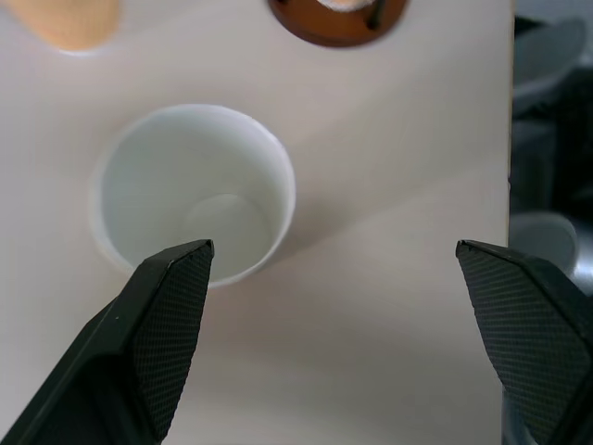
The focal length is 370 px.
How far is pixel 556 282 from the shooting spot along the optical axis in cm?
7.1

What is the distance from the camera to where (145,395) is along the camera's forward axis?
0.206ft

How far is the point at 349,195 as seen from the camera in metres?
0.228

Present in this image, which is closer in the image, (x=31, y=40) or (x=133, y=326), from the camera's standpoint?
(x=133, y=326)

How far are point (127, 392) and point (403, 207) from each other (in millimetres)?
197

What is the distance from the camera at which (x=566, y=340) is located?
62 mm

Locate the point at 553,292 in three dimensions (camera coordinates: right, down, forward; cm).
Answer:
(4.8, 1.3, 6.8)

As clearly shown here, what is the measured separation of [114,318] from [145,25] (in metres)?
0.246

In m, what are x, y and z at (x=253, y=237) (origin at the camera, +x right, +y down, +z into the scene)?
(-0.025, 0.008, 0.214)

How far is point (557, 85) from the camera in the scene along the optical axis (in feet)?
1.376

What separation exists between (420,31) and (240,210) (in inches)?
7.09

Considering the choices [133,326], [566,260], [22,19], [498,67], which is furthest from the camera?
[566,260]

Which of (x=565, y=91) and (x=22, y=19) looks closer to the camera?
(x=22, y=19)

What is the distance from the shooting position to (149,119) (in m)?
0.140

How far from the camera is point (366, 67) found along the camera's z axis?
0.248 meters

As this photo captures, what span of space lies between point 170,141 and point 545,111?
1.536 ft

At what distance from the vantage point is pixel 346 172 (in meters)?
0.231

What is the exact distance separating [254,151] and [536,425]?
0.129 m

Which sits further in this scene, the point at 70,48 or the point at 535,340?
the point at 70,48

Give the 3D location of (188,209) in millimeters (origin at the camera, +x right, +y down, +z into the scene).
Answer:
(-64, -8, 217)

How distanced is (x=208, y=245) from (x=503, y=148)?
22.3cm

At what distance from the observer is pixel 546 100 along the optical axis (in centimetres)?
43.5

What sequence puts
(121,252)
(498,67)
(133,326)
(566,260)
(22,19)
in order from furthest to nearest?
(566,260), (498,67), (22,19), (121,252), (133,326)
